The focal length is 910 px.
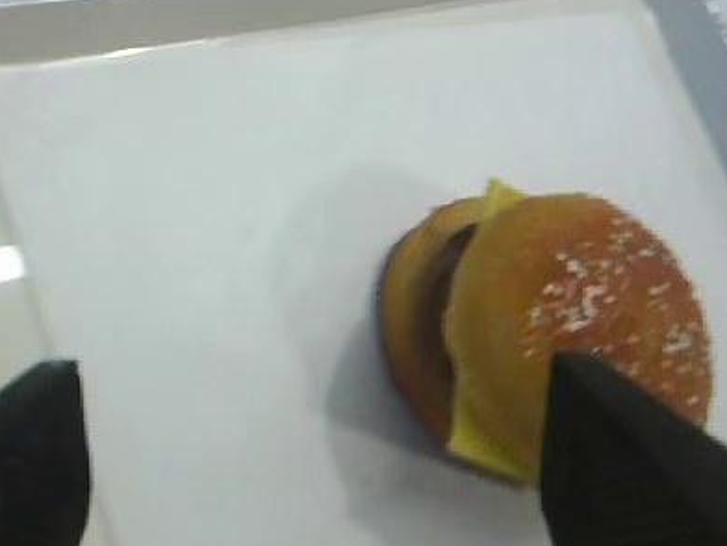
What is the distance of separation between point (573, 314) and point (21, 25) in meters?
0.173

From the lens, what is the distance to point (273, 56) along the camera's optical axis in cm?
31.0

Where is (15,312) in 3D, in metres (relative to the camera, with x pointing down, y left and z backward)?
(0.011, 0.095, -0.243)

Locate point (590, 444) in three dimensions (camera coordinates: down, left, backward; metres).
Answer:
(0.020, -0.026, -0.107)

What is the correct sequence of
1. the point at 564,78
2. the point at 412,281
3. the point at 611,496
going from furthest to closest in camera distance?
the point at 564,78 → the point at 412,281 → the point at 611,496

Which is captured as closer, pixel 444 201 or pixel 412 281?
pixel 412 281

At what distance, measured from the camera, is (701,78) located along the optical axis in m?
0.424

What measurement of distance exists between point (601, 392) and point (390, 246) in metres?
0.210

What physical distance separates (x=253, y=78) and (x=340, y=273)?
7.2 cm

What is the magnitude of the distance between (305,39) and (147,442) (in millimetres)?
151

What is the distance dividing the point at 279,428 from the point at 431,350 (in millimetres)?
53

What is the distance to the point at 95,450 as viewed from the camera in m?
0.246

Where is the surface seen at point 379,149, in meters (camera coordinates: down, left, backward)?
(-0.044, -0.006, -0.325)

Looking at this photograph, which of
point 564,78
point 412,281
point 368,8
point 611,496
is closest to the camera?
point 611,496

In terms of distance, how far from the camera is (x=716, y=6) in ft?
1.380

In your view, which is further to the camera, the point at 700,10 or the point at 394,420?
the point at 700,10

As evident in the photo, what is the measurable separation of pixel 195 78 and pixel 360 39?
0.071 meters

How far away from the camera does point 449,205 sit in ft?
1.027

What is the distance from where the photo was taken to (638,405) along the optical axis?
0.105 metres

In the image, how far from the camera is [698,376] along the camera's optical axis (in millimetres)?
269

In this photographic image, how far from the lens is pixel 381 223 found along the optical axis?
12.48 inches

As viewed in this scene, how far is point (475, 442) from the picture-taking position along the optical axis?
0.263 metres
